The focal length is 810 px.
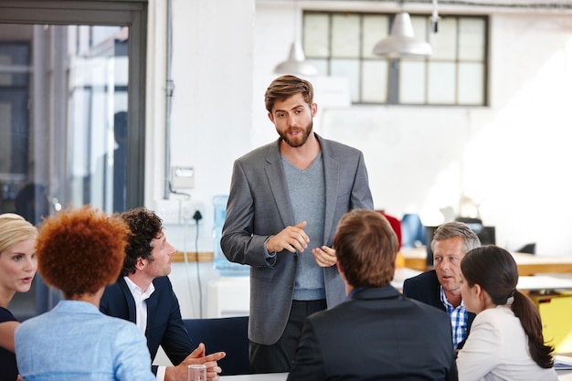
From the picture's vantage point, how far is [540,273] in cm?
701

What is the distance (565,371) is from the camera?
273cm

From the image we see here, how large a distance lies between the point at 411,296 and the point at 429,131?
298 inches

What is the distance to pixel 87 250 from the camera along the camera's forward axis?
1871 millimetres

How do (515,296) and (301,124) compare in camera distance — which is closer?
(515,296)

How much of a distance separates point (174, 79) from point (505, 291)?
2.72 meters

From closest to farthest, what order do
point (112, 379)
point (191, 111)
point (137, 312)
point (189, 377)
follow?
1. point (112, 379)
2. point (189, 377)
3. point (137, 312)
4. point (191, 111)

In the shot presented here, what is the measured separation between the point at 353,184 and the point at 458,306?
1.99ft

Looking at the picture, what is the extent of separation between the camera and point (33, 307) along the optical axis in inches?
193

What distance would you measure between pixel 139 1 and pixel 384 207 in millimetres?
6157

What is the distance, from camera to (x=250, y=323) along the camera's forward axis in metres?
3.10

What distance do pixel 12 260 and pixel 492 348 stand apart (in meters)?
1.53

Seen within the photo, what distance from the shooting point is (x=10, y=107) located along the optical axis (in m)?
4.89

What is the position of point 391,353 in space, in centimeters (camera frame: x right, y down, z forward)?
(24, 37, 186)

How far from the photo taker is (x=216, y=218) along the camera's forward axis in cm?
470

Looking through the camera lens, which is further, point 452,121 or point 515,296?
point 452,121

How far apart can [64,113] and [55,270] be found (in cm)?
328

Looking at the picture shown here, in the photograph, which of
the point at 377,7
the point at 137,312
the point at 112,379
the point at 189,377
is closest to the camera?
the point at 112,379

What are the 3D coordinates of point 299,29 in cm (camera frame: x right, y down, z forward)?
(17, -204, 1027)

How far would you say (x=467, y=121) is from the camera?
10.4 meters

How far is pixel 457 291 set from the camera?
9.98 ft

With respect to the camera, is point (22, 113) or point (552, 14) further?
point (552, 14)

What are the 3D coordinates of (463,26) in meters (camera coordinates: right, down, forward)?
(2.31, -2.14, 10.52)
